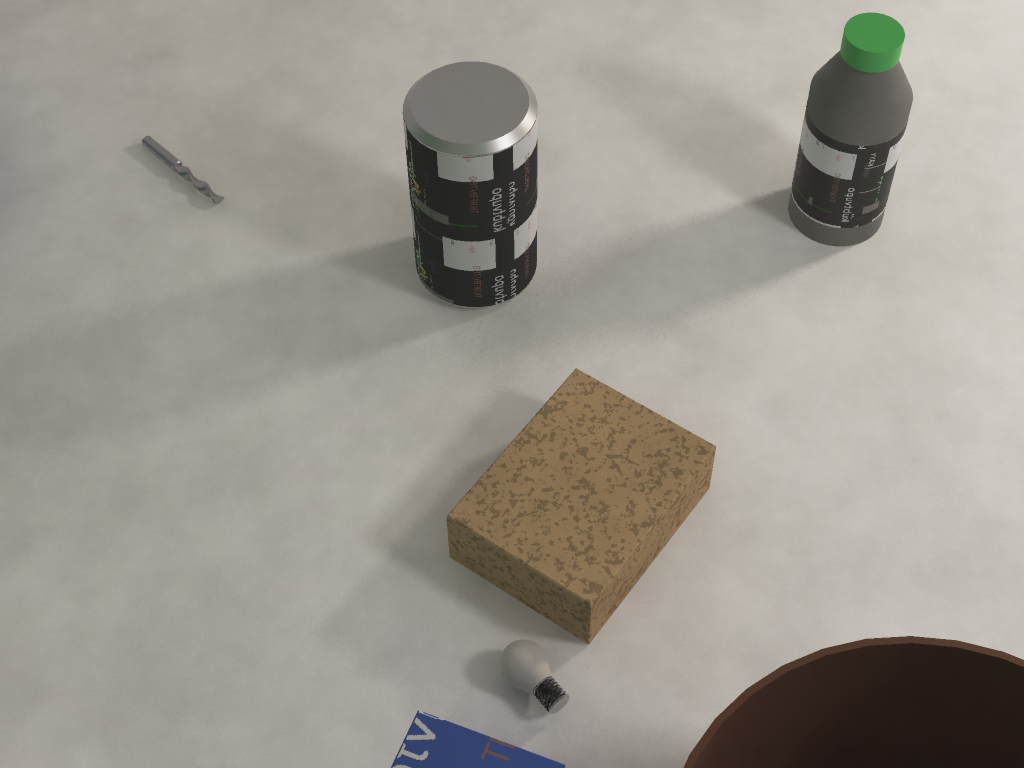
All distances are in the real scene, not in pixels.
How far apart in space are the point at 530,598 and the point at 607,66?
1.232 ft

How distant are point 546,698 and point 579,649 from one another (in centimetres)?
3.7

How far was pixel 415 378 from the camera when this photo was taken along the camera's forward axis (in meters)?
0.84

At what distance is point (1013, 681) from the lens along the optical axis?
24.34 inches

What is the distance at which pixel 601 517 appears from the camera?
2.431 feet

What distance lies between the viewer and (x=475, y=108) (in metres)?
0.78

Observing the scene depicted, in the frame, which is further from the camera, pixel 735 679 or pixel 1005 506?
pixel 1005 506

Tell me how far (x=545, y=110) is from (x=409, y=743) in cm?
44.8

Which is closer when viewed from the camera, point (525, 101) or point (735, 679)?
point (735, 679)

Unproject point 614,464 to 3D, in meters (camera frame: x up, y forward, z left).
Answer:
(-0.038, 0.758, -0.048)

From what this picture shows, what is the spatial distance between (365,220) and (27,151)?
20.8 cm

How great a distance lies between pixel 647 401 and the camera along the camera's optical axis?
2.714ft

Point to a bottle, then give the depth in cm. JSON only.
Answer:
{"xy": [852, 135], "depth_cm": 82.3}

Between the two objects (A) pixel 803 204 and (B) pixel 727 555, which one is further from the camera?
(A) pixel 803 204

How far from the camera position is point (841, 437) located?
81.3 centimetres

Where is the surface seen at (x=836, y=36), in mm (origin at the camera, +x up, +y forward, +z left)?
(214, 993, -200)

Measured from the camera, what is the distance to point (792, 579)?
0.76 m

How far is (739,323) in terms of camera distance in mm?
858

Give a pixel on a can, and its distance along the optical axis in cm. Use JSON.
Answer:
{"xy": [473, 182], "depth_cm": 78.4}
